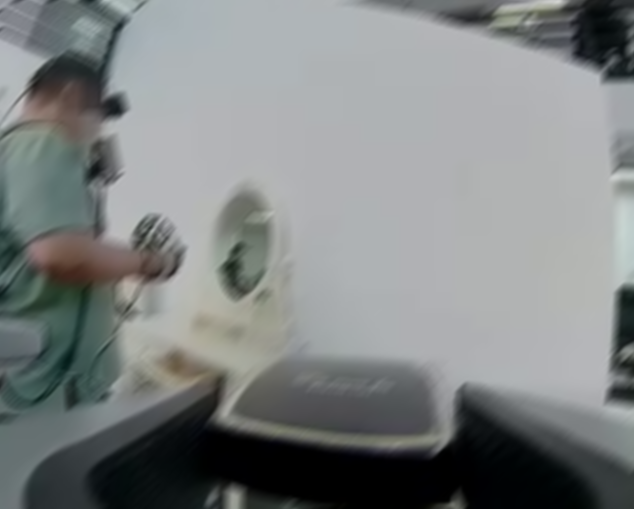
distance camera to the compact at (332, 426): 91 mm
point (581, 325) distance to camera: 1065 mm
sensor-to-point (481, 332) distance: 1252 mm
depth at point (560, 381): 1088 mm
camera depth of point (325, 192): 1659 mm
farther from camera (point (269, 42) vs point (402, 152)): point (269, 42)
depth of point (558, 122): 1130 mm
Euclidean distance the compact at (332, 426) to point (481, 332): 1340 mm
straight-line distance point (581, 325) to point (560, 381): 219 mm
